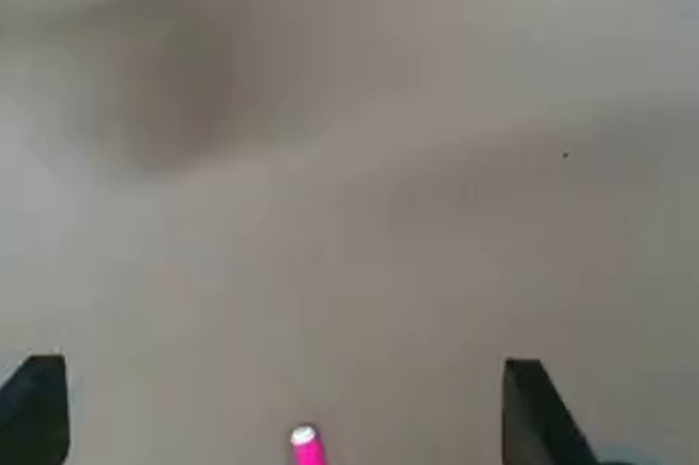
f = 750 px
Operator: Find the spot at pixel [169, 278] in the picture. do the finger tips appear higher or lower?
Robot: lower
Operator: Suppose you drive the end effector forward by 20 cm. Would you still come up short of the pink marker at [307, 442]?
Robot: yes
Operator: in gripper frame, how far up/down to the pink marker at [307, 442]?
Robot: 18.7 cm down
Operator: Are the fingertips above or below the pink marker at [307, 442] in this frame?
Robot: above
